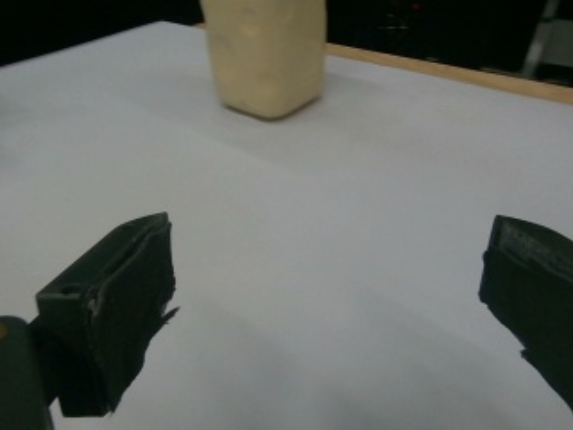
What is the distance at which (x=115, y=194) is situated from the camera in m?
0.27

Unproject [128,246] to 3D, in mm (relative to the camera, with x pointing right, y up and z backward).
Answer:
(-31, -6, -77)

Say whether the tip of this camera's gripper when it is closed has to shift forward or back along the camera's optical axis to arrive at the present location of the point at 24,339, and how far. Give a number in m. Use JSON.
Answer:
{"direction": "back", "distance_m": 0.053}

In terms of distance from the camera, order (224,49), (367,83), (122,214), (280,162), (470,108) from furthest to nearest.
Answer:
(367,83), (470,108), (224,49), (280,162), (122,214)

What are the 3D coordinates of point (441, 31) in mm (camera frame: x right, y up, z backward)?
(651, 773, -1625)

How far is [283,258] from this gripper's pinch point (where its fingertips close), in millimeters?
105

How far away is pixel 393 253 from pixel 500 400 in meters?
0.09

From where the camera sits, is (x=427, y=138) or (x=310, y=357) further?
(x=427, y=138)

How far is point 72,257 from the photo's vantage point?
224mm

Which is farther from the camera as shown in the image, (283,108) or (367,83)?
(367,83)

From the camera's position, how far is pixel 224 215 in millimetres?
245

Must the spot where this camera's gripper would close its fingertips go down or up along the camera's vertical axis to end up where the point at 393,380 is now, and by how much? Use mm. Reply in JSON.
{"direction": "down", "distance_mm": 62}

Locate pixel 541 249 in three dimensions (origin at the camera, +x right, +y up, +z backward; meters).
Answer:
(0.049, -0.007, -0.075)

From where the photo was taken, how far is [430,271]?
0.665ft

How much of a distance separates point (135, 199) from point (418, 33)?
5.874ft

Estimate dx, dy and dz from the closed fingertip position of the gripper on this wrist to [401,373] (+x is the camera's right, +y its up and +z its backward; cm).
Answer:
(3.9, -6.0, -4.9)

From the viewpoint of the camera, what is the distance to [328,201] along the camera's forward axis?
0.25m

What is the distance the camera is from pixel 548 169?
0.27 metres

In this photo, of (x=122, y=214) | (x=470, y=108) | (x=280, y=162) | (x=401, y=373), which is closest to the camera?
(x=401, y=373)

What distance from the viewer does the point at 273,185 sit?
26.9 cm

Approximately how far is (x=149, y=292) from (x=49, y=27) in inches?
29.13

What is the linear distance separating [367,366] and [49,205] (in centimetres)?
23.0

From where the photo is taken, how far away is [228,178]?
27.8 cm

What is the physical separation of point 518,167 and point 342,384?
8.06 inches

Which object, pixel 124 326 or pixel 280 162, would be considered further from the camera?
pixel 280 162

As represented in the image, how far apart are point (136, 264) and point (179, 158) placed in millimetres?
238

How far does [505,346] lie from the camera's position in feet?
0.55
